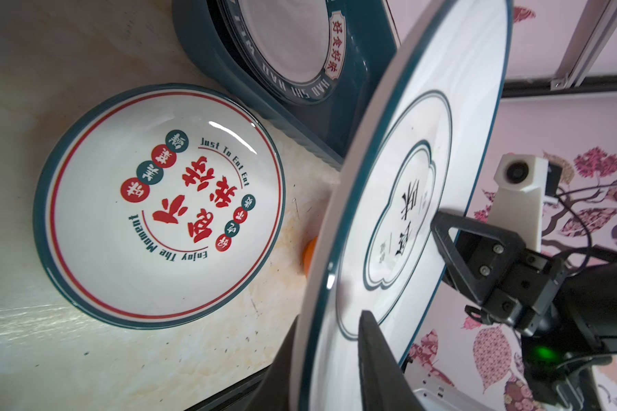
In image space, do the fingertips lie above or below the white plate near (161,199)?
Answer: Below
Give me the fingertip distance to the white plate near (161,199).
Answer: Approx. 186mm
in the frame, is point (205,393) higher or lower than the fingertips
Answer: Lower
